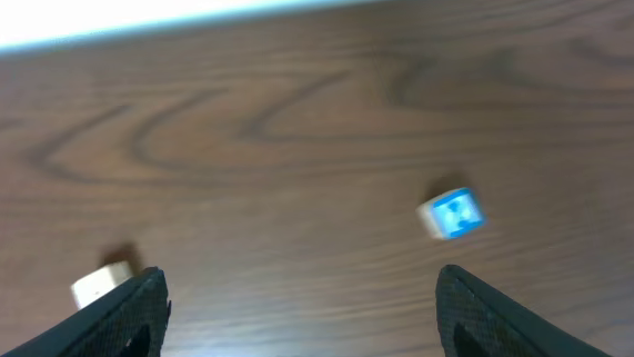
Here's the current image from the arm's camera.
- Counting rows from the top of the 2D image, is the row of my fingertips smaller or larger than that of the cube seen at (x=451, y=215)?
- larger
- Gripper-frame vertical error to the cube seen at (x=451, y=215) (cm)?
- 8.0 cm down
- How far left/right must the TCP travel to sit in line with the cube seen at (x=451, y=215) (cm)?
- 11.7 cm right
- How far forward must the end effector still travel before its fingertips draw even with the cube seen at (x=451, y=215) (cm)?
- approximately 16.2 cm
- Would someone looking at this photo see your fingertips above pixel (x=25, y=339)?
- yes
